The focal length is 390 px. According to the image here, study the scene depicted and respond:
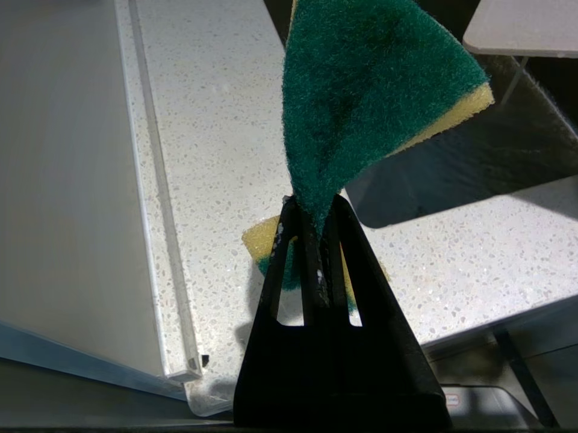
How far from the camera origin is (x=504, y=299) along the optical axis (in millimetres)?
309

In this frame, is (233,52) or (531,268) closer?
(531,268)

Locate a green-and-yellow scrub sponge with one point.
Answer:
(370,89)

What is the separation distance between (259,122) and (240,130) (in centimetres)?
2.2

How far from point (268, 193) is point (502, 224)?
8.17 inches

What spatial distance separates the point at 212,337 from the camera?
11.53 inches

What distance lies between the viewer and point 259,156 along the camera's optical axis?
1.231 feet

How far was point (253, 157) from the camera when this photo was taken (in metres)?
0.375

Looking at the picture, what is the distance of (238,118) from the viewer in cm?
39.9

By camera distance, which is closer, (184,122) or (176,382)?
(176,382)

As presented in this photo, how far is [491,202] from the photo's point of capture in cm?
35.0

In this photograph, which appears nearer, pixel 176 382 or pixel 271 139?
pixel 176 382

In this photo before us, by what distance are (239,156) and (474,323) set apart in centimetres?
25.0

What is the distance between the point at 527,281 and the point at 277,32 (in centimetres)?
38.2

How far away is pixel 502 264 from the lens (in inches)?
12.72

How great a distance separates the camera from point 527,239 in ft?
1.096

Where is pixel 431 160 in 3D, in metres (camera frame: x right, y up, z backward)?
(0.142, 0.055, -0.389)

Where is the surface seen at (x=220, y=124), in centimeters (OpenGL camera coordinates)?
(-7.0, 9.4, -39.6)
